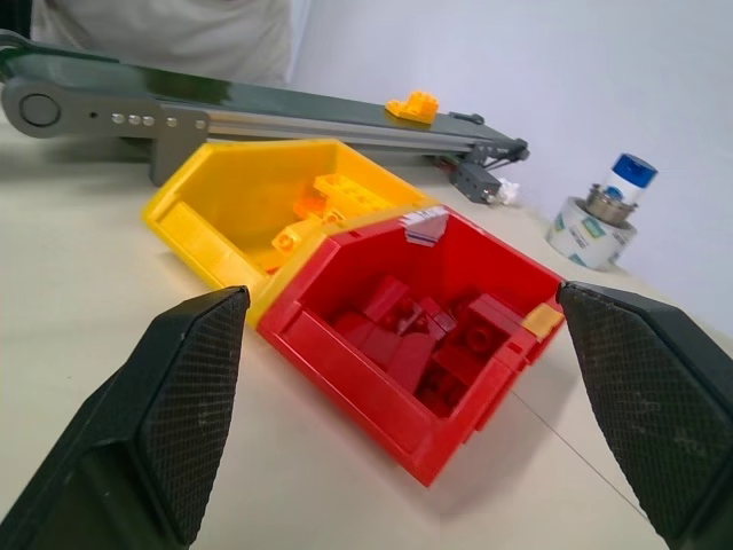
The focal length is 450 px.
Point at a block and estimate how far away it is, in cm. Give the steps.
Location: (412, 105)
Edge pixels: (392, 101), (438, 111)
Apparent span = √((438 - 392)² + (111 - 101)²) = 47 px
True span ≈ 6.6 cm
Distance from the camera = focal length × true span / apparent span = 450 × 6.6 / 47 = 63.2 cm
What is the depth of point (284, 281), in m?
0.234
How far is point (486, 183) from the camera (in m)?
0.618
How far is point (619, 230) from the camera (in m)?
0.539
